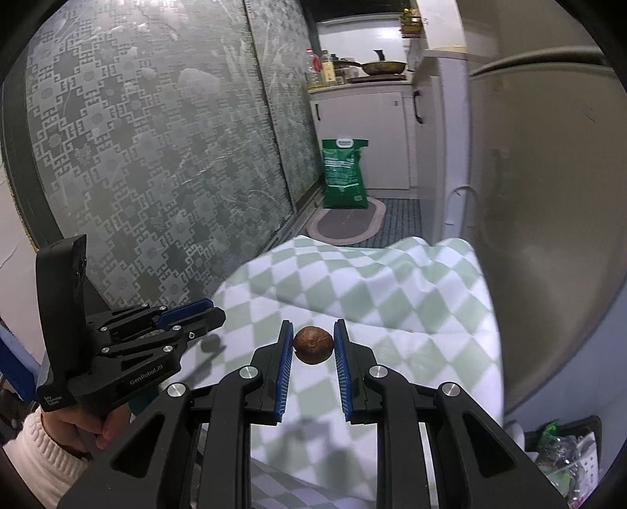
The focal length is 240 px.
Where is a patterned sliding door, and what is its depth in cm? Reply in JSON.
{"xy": [157, 157], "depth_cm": 45.3}
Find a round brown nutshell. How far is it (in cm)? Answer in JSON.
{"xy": [314, 345], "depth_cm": 10.9}
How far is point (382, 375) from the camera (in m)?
0.075
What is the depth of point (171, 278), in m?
0.543
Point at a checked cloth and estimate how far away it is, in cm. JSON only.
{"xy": [392, 298], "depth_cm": 21.1}
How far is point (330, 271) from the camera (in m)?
0.246
